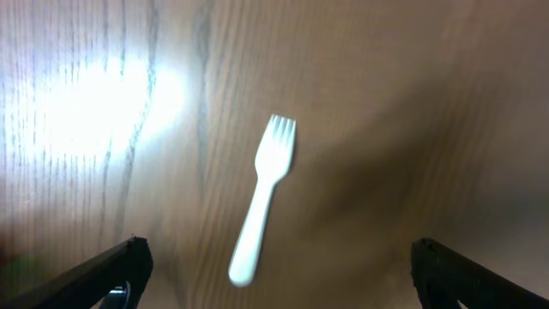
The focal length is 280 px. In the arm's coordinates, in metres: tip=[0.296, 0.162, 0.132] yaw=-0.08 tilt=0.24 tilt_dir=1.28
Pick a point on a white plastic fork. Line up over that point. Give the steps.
White plastic fork: pixel (273, 157)
Where the gripper would land: (266, 157)
Error right in the picture ≈ 0.006 m
Error up in the picture ≈ 0.000 m
Picture right, in the arm's axes = (cos(yaw), sin(yaw)) = (cos(-0.08), sin(-0.08)) = (0.997, -0.080)
Picture up, in the arm's axes = (-sin(yaw), cos(yaw)) = (0.080, 0.997)
Move = error right · picture right + error up · picture up = 0.006 · (0.997, -0.080) + 0.000 · (0.080, 0.997) = (0.006, 0.000) m
New position = tip + move = (0.296, 0.162) + (0.006, 0.000) = (0.302, 0.162) m
Length of the move = √(0.006² + 0.000²) = 0.006 m
Lined up before the move (within 0.02 m)? 0.006 < 0.02, so yes
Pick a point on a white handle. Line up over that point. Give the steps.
White handle: pixel (243, 265)
Where the gripper would land: (266, 157)
Error right in the picture ≈ -0.021 m
Error up in the picture ≈ -0.103 m
Picture right, in the arm's axes = (cos(yaw), sin(yaw)) = (cos(-0.08), sin(-0.08)) = (0.997, -0.080)
Picture up, in the arm's axes = (-sin(yaw), cos(yaw)) = (0.080, 0.997)
Move = error right · picture right + error up · picture up = -0.021 · (0.997, -0.080) + (-0.103) · (0.080, 0.997) = (-0.029, -0.101) m
New position = tip + move = (0.296, 0.162) + (-0.029, -0.101) = (0.267, 0.061) m
Length of the move = √((-0.029)² + (-0.101)²) = 0.105 m
Lined up before the move (within 0.02 m)? 0.105 ≥ 0.02, so no
